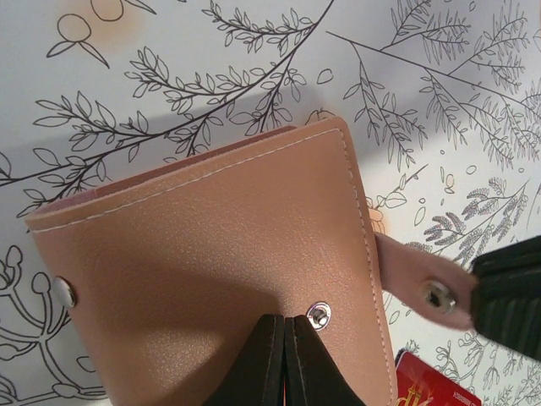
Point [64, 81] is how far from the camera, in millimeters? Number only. 79
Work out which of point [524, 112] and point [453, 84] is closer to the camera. point [453, 84]
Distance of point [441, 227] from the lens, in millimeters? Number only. 156
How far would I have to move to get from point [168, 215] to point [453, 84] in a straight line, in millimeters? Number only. 131
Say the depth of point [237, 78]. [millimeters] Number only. 99
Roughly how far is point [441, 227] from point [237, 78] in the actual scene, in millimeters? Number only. 110
